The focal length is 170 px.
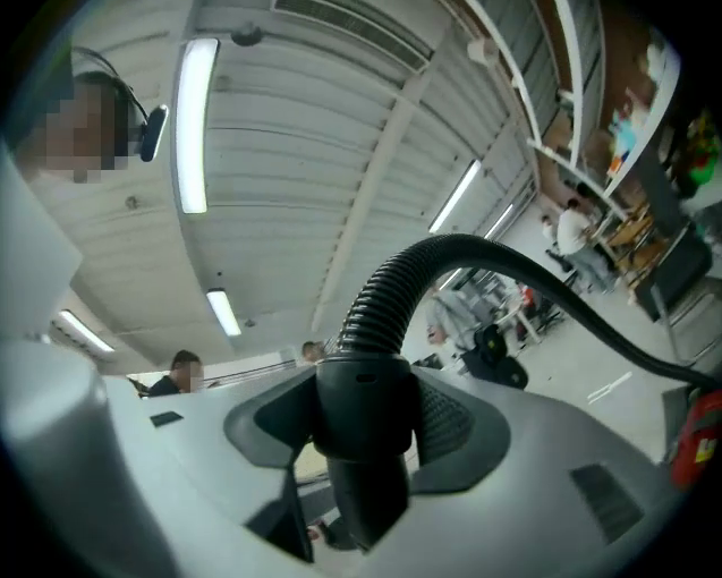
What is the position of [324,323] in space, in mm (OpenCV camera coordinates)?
(-975, 934, 4519)

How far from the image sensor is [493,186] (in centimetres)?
292.6

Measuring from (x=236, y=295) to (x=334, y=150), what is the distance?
96.75 inches

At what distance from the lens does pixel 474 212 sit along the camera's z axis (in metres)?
3.437

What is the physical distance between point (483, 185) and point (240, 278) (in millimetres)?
4761

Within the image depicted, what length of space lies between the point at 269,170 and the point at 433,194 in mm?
2446

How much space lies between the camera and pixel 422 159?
1.893m

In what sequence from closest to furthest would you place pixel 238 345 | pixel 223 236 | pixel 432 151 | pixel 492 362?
pixel 492 362, pixel 223 236, pixel 432 151, pixel 238 345

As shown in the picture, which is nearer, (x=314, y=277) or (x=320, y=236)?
(x=320, y=236)

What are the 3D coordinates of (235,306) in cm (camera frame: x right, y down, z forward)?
(-212.2, 31.0, 251.7)

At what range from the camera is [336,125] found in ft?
4.060

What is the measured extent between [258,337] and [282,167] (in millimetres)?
3568

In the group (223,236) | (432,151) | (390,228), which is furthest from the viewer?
(390,228)

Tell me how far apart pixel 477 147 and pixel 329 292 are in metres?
3.650

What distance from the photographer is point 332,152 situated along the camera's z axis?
1.456 m

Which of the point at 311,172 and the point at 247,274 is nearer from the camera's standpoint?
the point at 311,172

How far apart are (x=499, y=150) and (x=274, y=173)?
12.228 ft

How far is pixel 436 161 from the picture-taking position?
78.54 inches

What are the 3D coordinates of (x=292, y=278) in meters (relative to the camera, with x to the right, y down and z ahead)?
(-1.107, -0.172, 2.678)

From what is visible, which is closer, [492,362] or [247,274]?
[492,362]

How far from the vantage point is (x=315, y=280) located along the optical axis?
9.760 feet

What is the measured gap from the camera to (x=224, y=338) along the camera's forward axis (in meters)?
3.003

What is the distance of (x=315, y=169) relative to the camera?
153.1 cm
